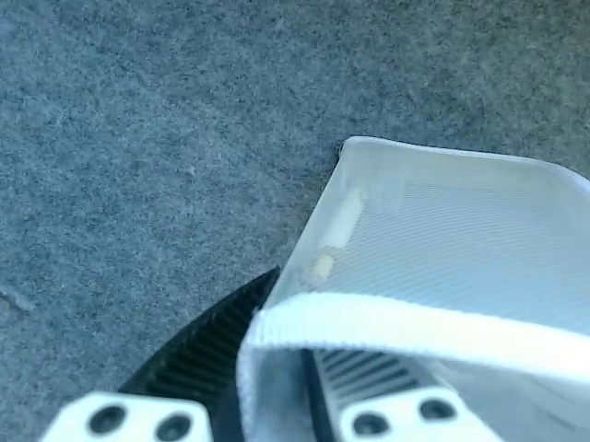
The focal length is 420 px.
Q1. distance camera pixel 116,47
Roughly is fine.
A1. 255 millimeters.

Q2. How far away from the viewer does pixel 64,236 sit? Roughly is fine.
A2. 250 millimeters.

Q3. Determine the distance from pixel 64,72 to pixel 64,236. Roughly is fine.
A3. 99 millimeters.

